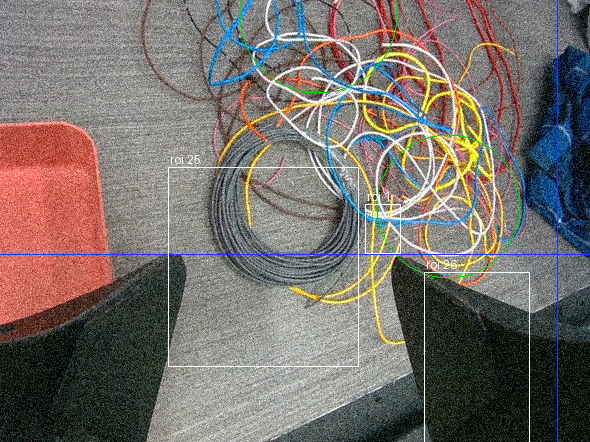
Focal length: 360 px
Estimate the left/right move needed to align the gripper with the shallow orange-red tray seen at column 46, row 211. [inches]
left by 5.5 in
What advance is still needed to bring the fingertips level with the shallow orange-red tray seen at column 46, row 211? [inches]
about 2.2 in
